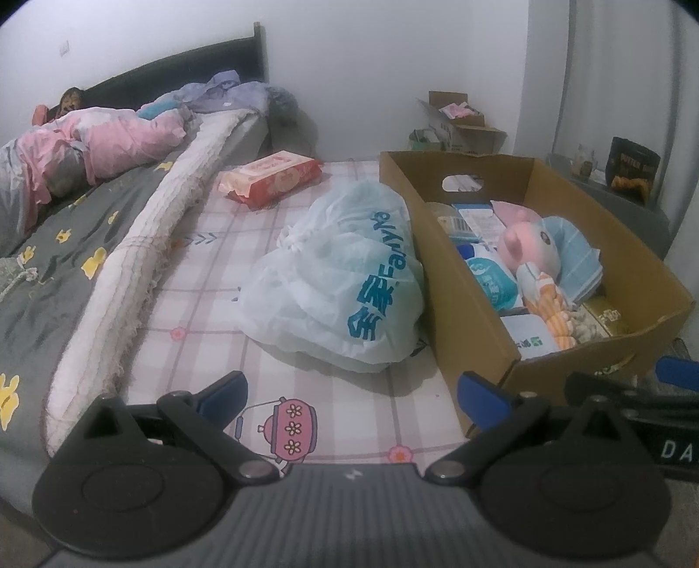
Which of these two is further from the camera: the white plastic bag near (345, 280), the checked sheet near (210, 306)?
Answer:
the checked sheet
What distance is the red-and-white wipes pack near (271, 177) from the camera at?
Answer:
approx. 57.2 centimeters
How much farther from the camera is pixel (315, 73) than pixel (318, 329)?
Answer:
approx. 135.2 centimeters
Out of pixel (219, 308) and pixel (127, 88), which is closer in?
Answer:
pixel (219, 308)
If I drew a straight line from the red-and-white wipes pack near (271, 177) to the white plastic bag near (345, 280), how long would it be?
Answer:
approx. 40.2 centimeters
Find out if pixel (510, 344) is farther than 40 centimeters from the camera
(Y/N)
Answer:
N
Find the depth of pixel (482, 126).
Answer:
approx. 159.3 centimeters
Tell me the distance from the viewpoint to pixel (543, 110).
Answer:
approx. 130.2 centimeters
